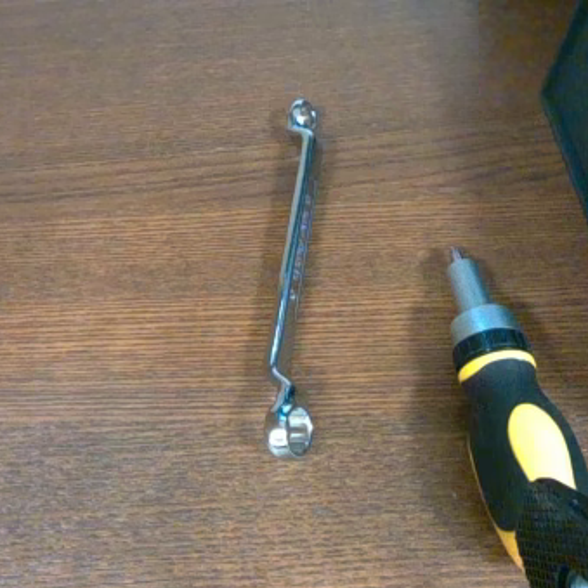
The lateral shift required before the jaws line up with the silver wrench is 1.1 cm right.
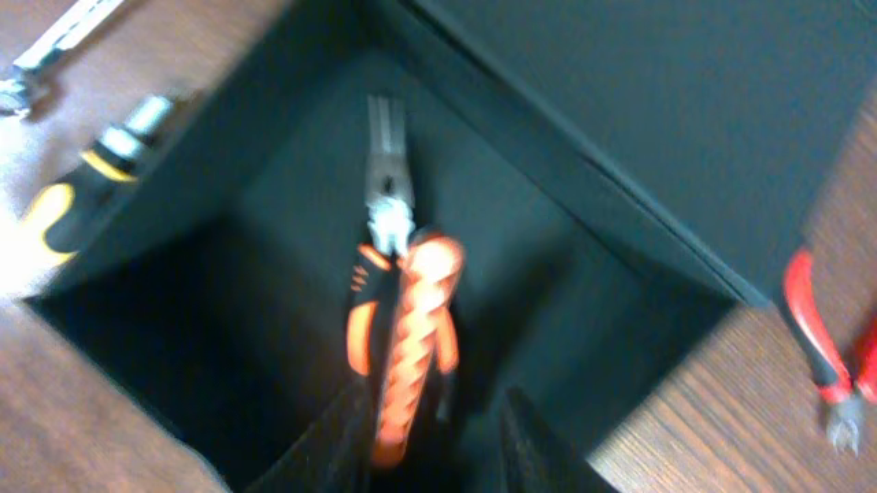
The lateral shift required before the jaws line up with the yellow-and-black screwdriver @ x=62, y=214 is 18.9 cm left.
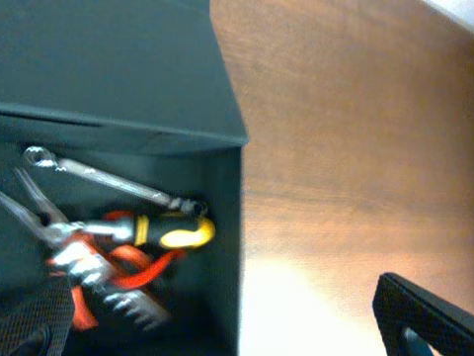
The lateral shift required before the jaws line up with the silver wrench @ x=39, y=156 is 15.5 cm left.
